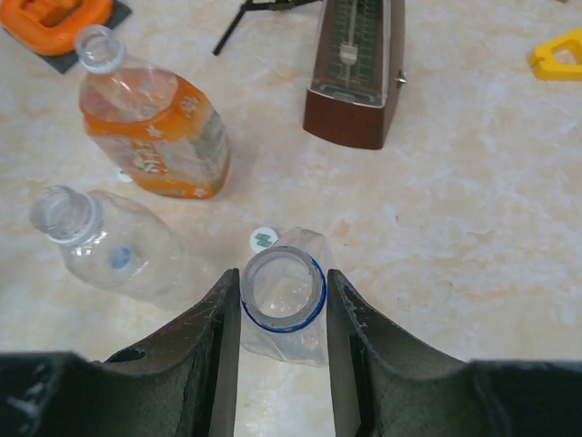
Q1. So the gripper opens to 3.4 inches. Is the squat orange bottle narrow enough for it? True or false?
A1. false

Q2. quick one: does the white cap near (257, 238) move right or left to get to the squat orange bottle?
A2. left

